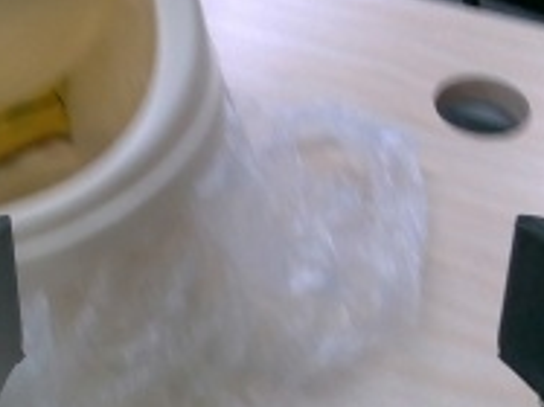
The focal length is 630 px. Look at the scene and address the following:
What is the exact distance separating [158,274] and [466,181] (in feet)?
0.676

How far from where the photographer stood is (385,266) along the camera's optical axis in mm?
251

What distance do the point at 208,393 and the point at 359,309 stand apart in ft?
0.214

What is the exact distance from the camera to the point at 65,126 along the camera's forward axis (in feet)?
0.920

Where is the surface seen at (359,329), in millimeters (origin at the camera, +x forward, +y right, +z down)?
(247, 33, 49)

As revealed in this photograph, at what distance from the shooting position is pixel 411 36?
1.314ft

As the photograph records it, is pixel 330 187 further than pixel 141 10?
Yes

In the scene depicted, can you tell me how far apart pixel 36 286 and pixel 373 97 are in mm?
266

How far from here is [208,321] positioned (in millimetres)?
187

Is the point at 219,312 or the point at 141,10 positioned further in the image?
the point at 219,312

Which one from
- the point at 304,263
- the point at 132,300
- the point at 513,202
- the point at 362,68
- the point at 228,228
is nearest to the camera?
the point at 132,300

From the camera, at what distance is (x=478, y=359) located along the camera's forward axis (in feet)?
0.866

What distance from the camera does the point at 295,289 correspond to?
22.9cm

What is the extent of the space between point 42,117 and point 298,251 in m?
0.131

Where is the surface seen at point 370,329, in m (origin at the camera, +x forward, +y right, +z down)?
(0.253, 0.038, 0.050)

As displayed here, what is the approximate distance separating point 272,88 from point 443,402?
19.9 cm

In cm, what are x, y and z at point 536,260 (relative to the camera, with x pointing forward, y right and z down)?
(9.4, 3.7, 0.8)

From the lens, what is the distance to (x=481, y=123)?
1.182 feet

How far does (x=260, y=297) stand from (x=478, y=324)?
11.0cm

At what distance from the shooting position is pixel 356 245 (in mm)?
249

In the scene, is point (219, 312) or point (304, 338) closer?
point (219, 312)

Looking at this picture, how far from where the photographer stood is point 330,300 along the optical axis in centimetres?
23.6

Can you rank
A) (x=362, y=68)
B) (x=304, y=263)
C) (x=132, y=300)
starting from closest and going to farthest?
1. (x=132, y=300)
2. (x=304, y=263)
3. (x=362, y=68)
